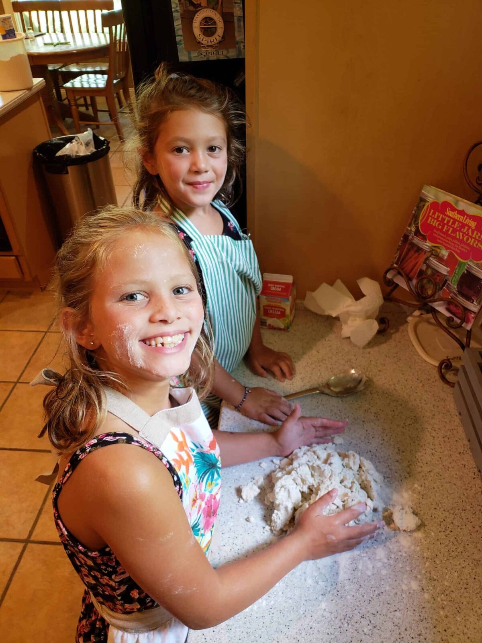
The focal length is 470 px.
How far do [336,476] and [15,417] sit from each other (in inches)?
50.6

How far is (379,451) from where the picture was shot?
0.88 metres

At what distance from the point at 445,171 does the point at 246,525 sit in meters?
0.84

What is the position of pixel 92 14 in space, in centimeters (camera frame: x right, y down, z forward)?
(-129, -266, 411)

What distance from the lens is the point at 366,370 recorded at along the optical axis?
1.06 metres

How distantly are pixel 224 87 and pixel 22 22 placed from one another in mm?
4033

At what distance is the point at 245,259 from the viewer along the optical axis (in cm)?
102

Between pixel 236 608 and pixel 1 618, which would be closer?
pixel 236 608

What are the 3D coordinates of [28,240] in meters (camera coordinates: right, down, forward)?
(-0.95, -0.36, 2.12)

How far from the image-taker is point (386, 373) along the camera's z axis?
3.44 feet

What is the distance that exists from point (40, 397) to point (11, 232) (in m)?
0.76

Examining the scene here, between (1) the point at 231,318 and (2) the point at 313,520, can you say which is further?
(1) the point at 231,318

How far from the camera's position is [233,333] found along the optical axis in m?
1.04

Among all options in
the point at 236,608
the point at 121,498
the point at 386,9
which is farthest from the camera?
the point at 386,9

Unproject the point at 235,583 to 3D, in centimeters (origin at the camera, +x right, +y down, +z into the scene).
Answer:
(-1, 36, 65)

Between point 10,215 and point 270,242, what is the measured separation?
1.31m

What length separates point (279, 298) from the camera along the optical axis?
3.77 ft

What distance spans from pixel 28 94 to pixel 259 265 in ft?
4.94

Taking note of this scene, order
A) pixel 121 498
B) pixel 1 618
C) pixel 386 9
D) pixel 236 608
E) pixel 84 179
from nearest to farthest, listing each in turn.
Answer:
pixel 121 498
pixel 236 608
pixel 386 9
pixel 1 618
pixel 84 179

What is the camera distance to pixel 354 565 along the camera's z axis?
722 mm

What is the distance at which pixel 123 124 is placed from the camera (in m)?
3.95

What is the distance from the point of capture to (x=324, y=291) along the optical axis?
1.23m

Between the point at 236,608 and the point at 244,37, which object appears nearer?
the point at 236,608
